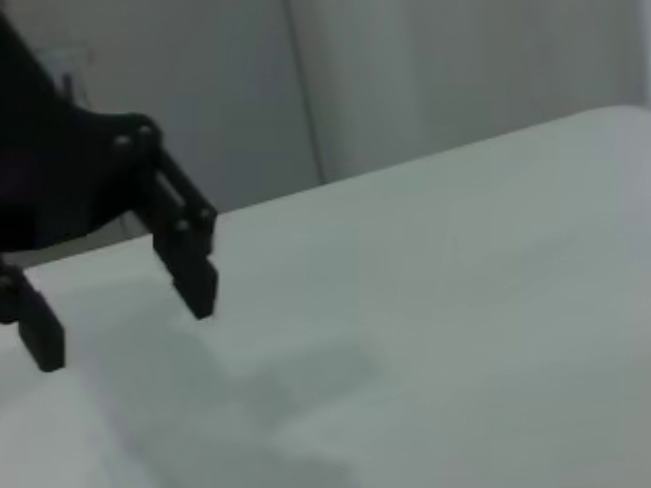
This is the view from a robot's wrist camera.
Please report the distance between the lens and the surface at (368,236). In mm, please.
791 millimetres.
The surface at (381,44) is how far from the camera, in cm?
156.1 centimetres.
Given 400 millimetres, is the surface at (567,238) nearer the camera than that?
No.
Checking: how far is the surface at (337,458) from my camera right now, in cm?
55.5 centimetres.
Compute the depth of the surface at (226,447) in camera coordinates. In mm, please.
580 millimetres.
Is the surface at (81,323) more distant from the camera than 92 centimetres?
No.
